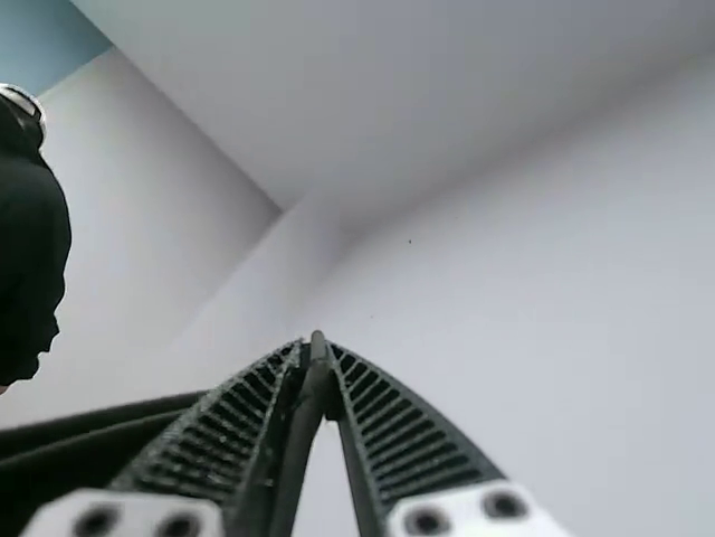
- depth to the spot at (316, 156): 1.47 m
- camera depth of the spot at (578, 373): 0.53 m
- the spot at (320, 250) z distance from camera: 1.58 m
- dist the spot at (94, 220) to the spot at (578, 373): 1.39 m
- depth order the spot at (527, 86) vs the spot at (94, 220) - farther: the spot at (94, 220)
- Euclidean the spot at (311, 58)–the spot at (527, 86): 0.53 m
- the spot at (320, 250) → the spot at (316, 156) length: 0.29 m
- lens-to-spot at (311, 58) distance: 1.25 m
